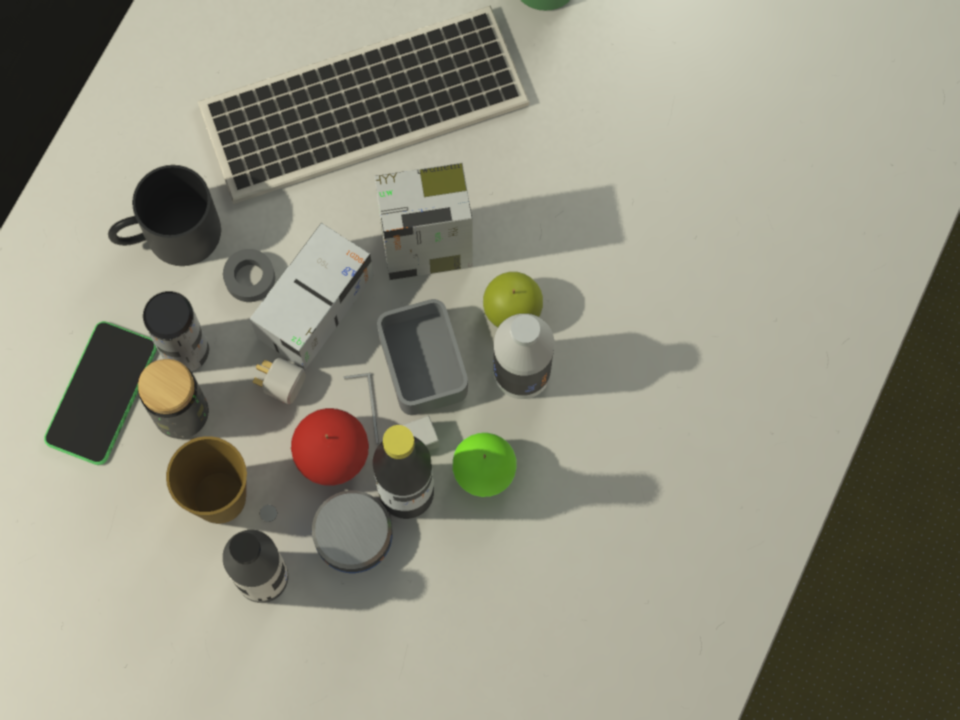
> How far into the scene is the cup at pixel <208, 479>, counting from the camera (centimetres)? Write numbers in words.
two hundred ten centimetres
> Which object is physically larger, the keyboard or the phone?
the keyboard
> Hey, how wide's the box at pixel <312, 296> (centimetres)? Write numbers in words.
eight centimetres
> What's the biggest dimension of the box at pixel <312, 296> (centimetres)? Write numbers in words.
fourteen centimetres
